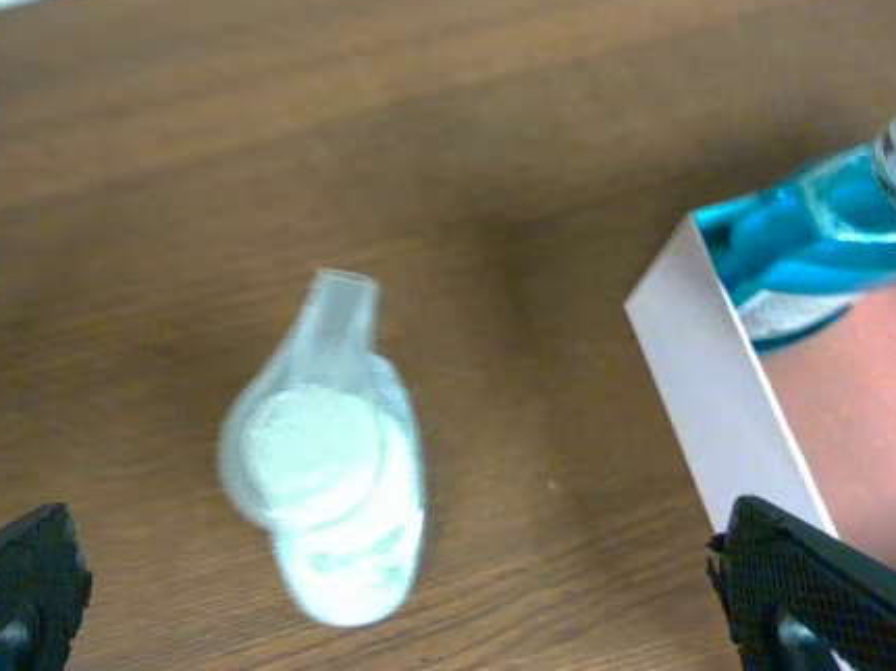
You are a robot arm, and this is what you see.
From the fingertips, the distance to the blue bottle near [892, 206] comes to 6.3 in.
